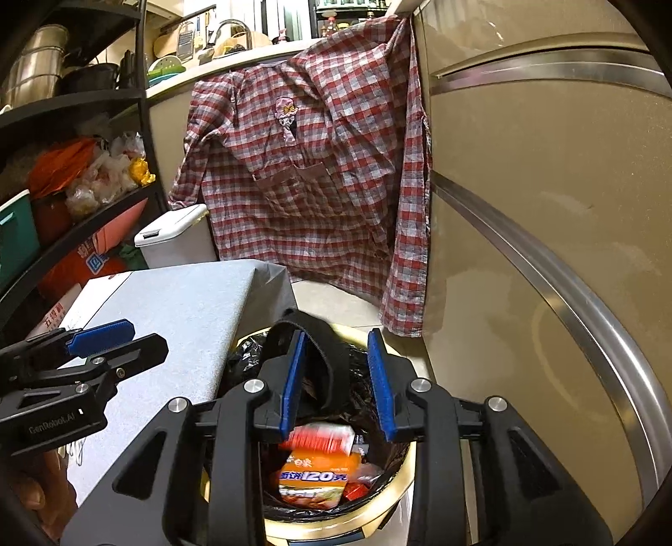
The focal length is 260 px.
> Guess how far the bin at (403, 483) is from the lens.
16.8 cm
> What distance is the carton at (321, 439) from the camera at?
37.5 cm
> From where this photo was taken, how far away is the spot at pixel (554, 297)?
14.9 cm
> If I'm looking through this camera, how far away is the spot at pixel (338, 422)?
40.5 cm
> What's the distance from my viewpoint to the spot at pixel (410, 397)?
7.4 cm
> Depth of the spot at pixel (305, 320) from the viewer?
13.2 cm
